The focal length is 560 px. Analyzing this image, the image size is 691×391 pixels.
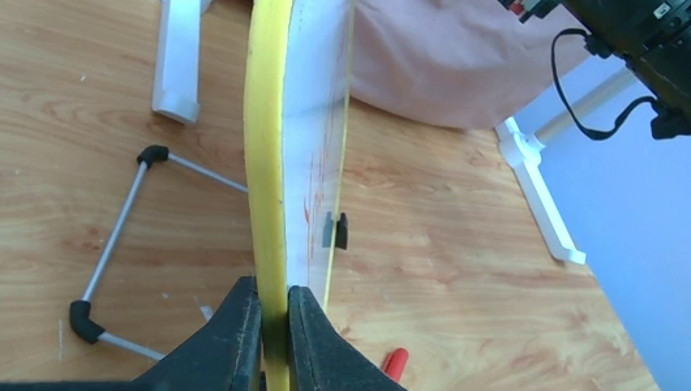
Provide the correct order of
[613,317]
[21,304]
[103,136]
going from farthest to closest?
[613,317] > [103,136] > [21,304]

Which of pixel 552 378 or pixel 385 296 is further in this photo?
pixel 552 378

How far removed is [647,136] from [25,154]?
80.4cm

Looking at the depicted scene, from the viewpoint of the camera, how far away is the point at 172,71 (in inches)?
16.99

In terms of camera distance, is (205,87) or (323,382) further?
(205,87)

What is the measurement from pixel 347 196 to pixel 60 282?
28.2 centimetres

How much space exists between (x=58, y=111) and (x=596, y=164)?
0.769 m

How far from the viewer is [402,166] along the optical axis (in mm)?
620

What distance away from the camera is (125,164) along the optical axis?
369 millimetres

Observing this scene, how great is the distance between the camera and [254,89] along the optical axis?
93mm

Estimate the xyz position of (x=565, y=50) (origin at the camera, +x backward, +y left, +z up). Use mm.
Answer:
(-578, -209, 139)

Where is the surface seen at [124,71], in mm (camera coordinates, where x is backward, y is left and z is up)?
(-418, 170, 95)

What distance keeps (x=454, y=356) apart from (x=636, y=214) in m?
0.480

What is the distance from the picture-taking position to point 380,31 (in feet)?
1.772

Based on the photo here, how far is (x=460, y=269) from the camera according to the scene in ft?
1.902

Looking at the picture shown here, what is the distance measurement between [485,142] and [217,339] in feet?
2.473

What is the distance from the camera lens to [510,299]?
2.008 feet

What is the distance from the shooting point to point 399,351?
1.435 feet

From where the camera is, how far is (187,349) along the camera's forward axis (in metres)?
0.091

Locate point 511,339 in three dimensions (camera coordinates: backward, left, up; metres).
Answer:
(-0.567, -0.161, -0.142)

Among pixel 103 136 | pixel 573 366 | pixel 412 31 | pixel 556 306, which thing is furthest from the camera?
pixel 556 306

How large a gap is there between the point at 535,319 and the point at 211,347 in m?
0.583

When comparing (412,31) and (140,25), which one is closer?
(140,25)
